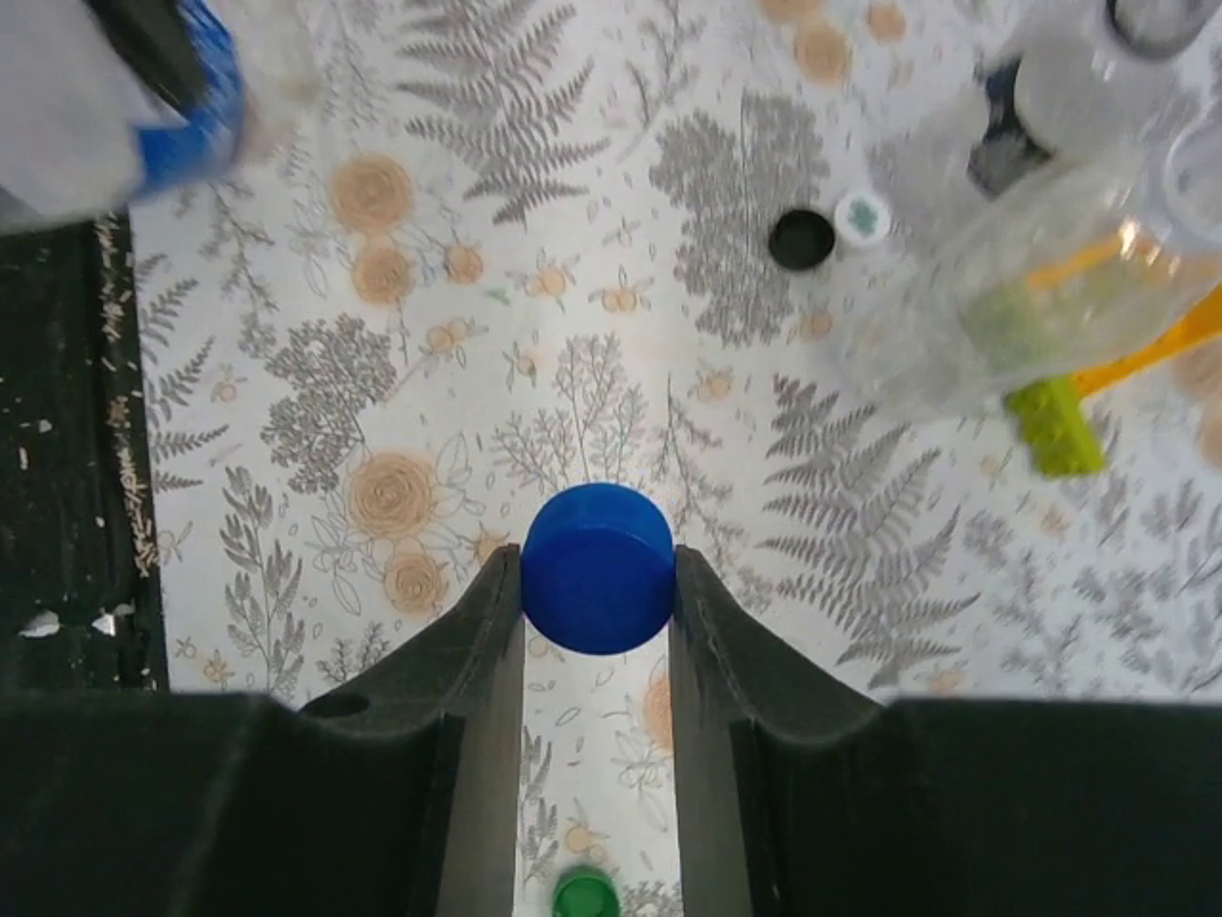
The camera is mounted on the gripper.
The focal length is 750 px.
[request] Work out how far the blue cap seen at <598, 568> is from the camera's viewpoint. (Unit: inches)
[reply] 5.1
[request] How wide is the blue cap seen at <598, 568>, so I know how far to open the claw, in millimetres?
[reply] 26
